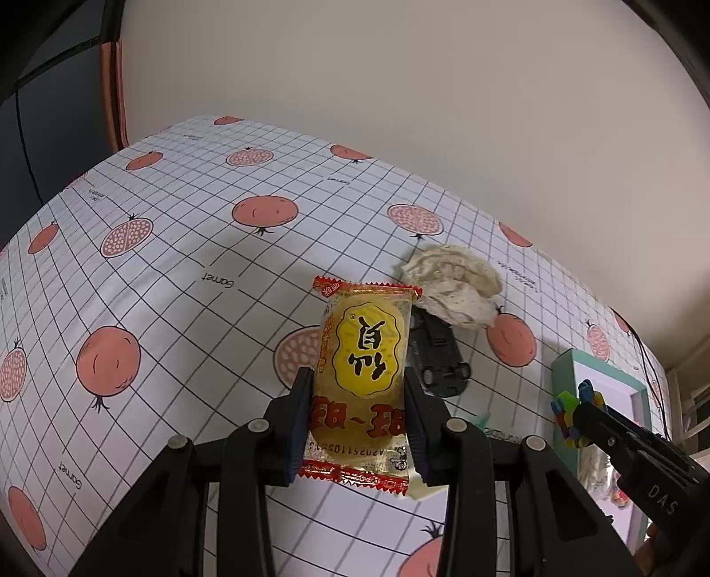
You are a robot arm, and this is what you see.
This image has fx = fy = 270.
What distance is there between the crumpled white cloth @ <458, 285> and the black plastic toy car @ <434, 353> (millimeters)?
roughly 55 mm

